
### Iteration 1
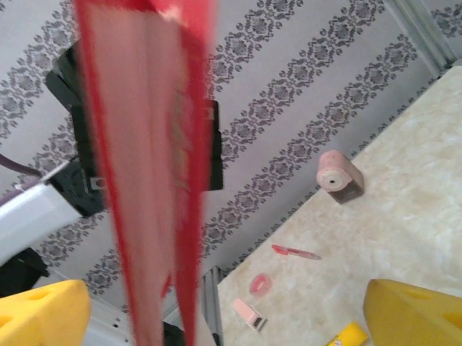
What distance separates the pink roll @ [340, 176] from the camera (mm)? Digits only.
559

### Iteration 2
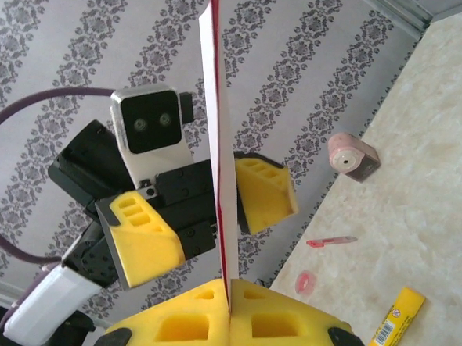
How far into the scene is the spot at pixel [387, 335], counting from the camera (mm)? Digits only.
370
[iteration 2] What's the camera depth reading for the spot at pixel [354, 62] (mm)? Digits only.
727
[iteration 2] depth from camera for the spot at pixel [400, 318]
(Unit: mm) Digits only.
367

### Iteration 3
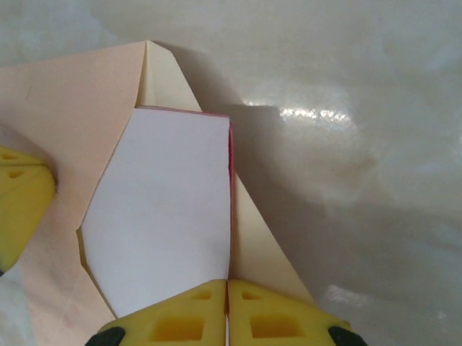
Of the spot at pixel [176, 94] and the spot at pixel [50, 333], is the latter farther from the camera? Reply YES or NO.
YES
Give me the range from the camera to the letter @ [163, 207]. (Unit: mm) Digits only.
103
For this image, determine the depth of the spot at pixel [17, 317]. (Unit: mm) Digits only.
189
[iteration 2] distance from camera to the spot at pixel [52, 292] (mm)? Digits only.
353
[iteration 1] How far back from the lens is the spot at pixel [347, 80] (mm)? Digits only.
703

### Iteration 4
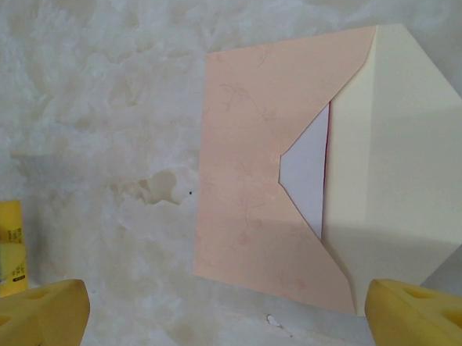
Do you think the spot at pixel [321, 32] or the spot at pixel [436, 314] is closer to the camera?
spot at pixel [436, 314]

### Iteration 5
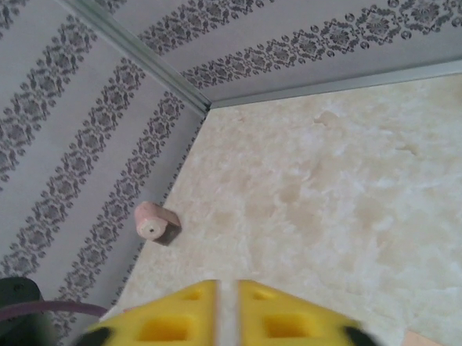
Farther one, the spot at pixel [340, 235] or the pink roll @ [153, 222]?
pink roll @ [153, 222]
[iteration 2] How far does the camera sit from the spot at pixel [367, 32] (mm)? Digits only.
715
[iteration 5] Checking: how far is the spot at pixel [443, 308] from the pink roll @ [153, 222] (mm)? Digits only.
474
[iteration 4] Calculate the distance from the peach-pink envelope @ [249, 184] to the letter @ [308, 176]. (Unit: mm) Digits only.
40
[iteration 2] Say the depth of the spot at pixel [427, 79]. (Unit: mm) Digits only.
571
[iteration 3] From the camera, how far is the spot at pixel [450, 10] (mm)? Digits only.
71
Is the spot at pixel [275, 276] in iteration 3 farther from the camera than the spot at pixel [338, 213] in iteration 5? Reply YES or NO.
NO
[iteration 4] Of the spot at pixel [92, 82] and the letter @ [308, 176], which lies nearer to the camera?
letter @ [308, 176]
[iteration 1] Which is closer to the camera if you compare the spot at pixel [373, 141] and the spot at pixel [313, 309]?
spot at pixel [313, 309]
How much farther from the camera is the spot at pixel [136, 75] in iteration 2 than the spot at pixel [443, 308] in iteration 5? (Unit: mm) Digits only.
370
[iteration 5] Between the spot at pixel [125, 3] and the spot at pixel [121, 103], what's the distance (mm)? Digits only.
218
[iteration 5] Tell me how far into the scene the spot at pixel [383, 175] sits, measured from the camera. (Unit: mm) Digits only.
408
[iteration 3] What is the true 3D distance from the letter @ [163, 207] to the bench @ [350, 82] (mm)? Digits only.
69
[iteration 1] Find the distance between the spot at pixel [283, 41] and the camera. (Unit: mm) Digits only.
661
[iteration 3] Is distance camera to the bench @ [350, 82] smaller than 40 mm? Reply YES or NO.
NO
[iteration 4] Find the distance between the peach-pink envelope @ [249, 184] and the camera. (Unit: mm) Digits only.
206
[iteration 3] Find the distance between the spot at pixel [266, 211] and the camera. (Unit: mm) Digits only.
101
